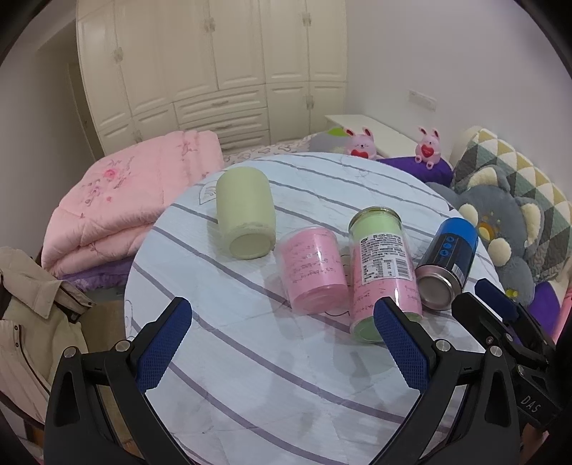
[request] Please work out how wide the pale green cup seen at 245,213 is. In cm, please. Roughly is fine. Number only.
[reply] 7
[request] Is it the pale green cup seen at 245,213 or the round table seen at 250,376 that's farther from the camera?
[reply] pale green cup
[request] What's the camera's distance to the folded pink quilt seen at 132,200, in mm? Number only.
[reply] 689
